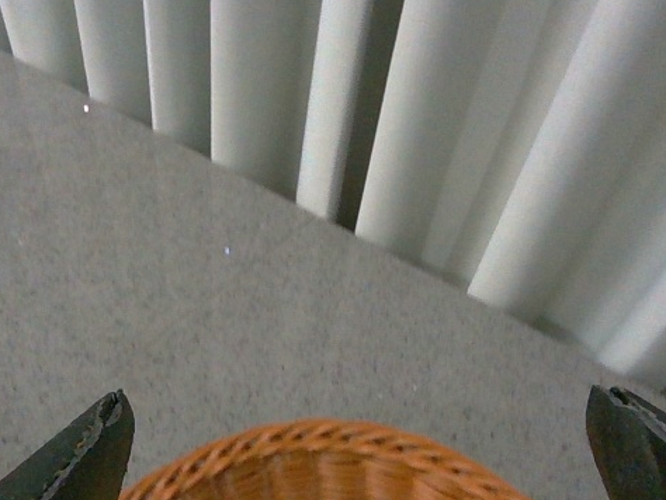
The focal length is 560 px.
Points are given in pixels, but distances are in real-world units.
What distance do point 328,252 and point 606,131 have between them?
22.8cm

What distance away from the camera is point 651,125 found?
37.2 cm

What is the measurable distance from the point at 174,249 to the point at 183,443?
181mm

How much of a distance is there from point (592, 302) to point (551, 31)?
0.21m

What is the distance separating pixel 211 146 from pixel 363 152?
7.78 inches

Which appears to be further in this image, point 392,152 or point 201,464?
point 392,152

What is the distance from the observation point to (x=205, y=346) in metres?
0.39

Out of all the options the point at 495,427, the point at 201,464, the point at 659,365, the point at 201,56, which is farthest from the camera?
the point at 201,56

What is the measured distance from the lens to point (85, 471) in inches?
3.07

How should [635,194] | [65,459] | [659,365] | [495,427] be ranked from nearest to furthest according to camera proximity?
[65,459]
[495,427]
[635,194]
[659,365]

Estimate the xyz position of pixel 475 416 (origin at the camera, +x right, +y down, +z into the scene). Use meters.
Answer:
(0.095, 0.112, 0.375)

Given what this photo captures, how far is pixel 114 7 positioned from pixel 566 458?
565 millimetres

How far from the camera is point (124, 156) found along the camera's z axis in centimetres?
55.0

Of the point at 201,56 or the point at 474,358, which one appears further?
the point at 201,56

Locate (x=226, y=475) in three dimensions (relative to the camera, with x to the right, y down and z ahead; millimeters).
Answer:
(-52, 110, 264)

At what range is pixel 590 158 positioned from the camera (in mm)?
383

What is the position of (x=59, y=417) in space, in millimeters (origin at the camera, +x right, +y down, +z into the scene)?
(-168, 103, 329)

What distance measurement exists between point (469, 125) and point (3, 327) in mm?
371

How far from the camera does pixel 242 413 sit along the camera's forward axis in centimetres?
35.1

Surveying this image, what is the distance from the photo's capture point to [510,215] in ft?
1.40

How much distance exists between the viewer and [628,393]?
95 mm

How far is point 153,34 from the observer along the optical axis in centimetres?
52.5

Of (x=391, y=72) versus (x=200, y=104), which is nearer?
(x=391, y=72)
